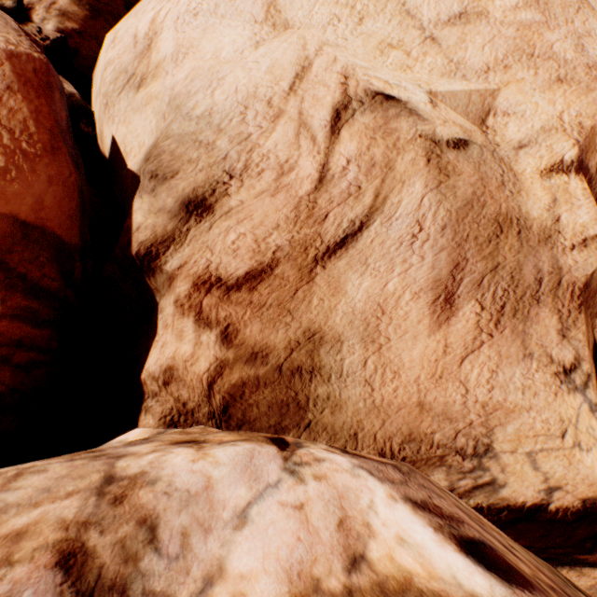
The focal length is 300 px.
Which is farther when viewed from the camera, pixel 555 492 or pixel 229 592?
pixel 555 492

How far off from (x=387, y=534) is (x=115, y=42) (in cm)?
699

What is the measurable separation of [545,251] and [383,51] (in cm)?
335

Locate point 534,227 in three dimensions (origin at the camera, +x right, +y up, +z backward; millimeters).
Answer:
(2740, 830, -3473)

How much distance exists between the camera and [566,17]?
4.48m

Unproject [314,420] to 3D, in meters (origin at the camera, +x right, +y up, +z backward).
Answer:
(0.19, -1.40, -3.42)

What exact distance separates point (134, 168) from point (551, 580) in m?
6.38

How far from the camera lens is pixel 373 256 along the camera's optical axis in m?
3.13

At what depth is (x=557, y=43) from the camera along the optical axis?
4148 millimetres

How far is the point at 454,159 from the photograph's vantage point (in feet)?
10.6

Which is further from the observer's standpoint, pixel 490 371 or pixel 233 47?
pixel 233 47

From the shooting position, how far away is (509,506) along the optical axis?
324cm

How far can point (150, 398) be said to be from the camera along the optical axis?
3787 millimetres

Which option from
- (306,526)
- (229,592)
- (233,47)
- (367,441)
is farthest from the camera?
(233,47)

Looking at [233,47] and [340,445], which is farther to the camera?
[233,47]

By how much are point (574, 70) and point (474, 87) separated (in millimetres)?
1588

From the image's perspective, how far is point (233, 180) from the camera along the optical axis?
3.33 meters

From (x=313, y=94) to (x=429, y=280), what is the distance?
2.40m

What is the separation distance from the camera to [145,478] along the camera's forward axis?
2.19 m

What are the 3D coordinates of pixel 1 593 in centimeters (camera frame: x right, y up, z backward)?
(-141, -140, -142)

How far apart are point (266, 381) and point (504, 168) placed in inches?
150

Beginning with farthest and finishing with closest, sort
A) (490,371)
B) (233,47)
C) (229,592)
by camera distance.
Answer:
1. (233,47)
2. (490,371)
3. (229,592)

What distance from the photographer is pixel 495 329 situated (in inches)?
123
